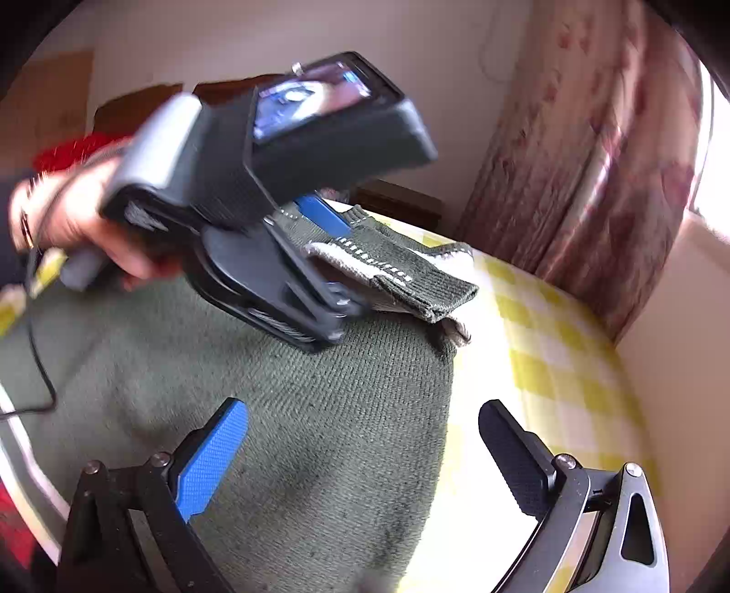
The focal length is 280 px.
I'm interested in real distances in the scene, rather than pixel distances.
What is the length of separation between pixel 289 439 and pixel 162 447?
3.29 inches

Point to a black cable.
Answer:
(41, 365)

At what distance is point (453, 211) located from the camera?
1603 millimetres

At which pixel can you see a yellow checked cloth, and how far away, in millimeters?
(561,365), 297 millimeters

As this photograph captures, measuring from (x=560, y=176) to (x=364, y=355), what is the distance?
2.249ft

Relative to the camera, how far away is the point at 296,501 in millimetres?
129

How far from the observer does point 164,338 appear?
18.5 cm

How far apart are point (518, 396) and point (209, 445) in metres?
0.27

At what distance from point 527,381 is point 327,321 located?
24.7cm

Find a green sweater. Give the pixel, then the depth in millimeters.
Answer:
(320, 434), 166 millimeters

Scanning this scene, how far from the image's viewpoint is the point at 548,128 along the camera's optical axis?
588mm

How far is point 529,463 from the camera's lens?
67 mm

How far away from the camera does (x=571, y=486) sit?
0.163 ft

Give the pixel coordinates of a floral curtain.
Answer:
[593, 160]

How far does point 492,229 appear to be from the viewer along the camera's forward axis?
1008 mm

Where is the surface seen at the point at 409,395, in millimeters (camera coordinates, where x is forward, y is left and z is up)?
(204, -36, -59)

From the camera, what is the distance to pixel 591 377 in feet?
0.97

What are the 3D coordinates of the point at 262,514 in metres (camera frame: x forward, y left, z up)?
(0.119, 0.054, -0.107)

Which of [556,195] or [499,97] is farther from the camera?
[499,97]

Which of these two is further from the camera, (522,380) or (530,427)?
(522,380)

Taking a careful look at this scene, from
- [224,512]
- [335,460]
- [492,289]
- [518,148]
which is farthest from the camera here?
[518,148]
